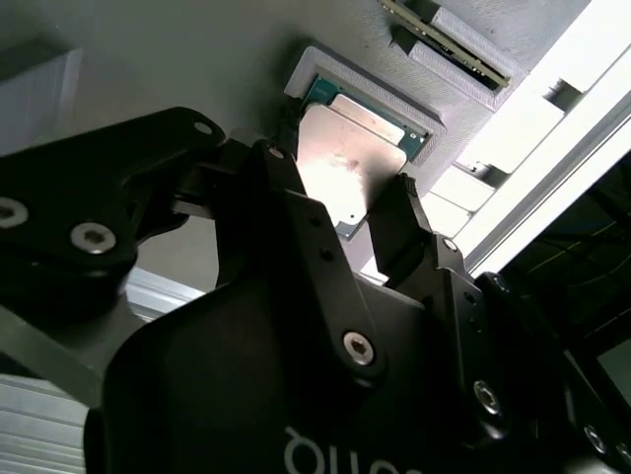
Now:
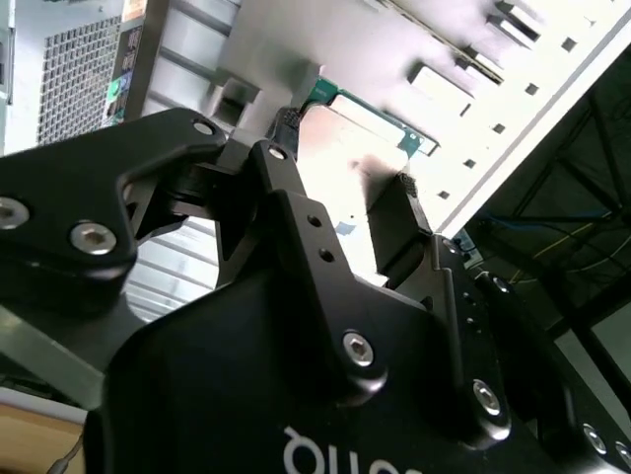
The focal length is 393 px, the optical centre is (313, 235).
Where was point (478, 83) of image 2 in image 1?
[447, 81]
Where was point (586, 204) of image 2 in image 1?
[587, 214]
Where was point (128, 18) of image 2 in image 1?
out of view
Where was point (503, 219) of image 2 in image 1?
hidden
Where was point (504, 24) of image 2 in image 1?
out of view
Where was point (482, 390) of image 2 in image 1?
on the gripper
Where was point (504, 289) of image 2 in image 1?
on the gripper
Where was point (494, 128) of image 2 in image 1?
[483, 174]
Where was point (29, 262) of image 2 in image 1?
on the gripper
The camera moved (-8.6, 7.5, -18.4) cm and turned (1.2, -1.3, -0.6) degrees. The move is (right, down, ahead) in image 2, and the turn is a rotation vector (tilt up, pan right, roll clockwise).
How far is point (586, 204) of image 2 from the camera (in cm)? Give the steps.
In image 1: (587, 214)
Lens distortion: small
Without the rotation = (587, 214) rotated by (-1.2, 1.3, 0.6) degrees = (600, 225)
Shift in y = 225 - 204 = 21 px
Pixels from centre = 225 - 235 = -10 px
Depth = (focal length × move down - pixels from centre × move ahead) / shift = (393 × 7.5 - (-10) × (-18.4)) / 21 = (2947.5 - 184) / 21 = 2763.5 / 21 = 131.6 cm
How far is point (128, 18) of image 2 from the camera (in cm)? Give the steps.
In image 1: out of view, so can't triangulate
Depth ≈ 26.7 cm
